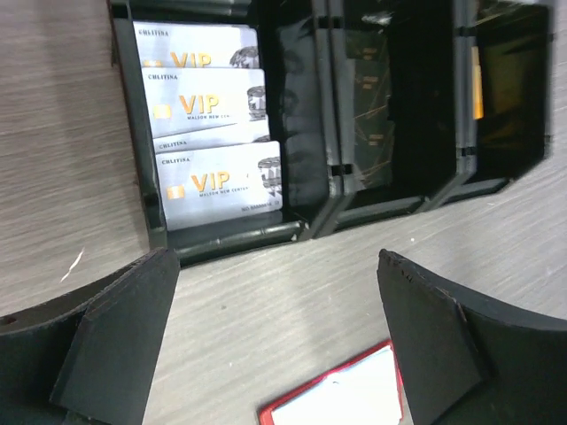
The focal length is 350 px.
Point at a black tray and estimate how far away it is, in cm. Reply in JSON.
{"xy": [294, 46], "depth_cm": 23.0}
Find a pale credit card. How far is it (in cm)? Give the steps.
Pixel: (215, 185)
Opposite edges: (217, 148), (225, 219)
Size in pixels = √((225 - 217)² + (219 - 148)²) = 71 px
True size ≈ 5.2 cm
Distance from the camera = focal length · true size / size in pixels = 350 · 5.2 / 71 = 25.6 cm
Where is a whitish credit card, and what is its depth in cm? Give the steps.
Pixel: (190, 99)
Opposite edges: (202, 68), (210, 128)
Size in pixels = √((210 - 202)² + (128 - 68)²) = 61 px
True size ≈ 4.0 cm
Distance from the camera = focal length · true size / size in pixels = 350 · 4.0 / 61 = 23.0 cm
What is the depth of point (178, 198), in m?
0.24
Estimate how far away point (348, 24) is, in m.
0.28
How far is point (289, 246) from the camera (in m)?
0.30
